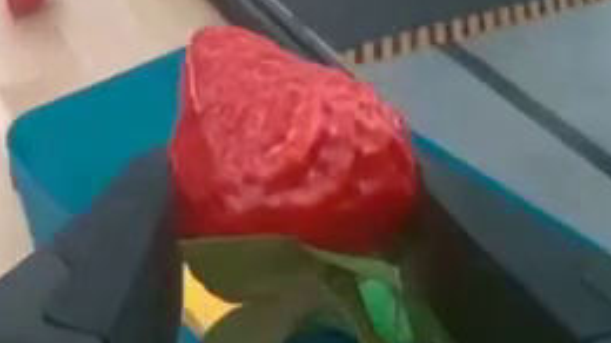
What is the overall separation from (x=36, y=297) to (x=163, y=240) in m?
0.020

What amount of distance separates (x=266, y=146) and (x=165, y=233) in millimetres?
15

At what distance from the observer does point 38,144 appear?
10.87 inches

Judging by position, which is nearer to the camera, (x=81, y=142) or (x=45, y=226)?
(x=45, y=226)

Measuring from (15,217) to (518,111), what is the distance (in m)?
1.776

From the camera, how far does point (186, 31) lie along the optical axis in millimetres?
451

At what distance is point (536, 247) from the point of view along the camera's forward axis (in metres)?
0.079

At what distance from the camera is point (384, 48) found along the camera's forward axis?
6.732ft

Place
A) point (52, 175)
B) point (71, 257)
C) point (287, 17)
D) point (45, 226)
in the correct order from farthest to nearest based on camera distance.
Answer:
point (287, 17), point (52, 175), point (45, 226), point (71, 257)

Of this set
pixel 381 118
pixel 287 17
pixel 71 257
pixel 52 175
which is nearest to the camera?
pixel 71 257

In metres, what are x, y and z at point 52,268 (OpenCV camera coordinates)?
(-0.023, 0.009, 0.068)

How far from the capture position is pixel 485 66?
2099mm

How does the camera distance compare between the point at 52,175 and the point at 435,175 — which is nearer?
the point at 435,175

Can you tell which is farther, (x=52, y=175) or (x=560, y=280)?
(x=52, y=175)

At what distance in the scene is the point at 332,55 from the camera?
431mm

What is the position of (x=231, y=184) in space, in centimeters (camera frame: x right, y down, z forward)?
(-0.8, 0.1, 8.6)

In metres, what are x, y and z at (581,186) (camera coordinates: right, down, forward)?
(0.594, 0.026, 1.781)

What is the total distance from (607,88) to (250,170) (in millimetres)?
2186

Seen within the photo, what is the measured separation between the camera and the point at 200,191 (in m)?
0.088

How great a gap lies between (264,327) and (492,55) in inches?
83.86

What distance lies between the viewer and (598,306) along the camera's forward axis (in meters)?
0.069

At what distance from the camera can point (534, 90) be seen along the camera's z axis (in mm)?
2046
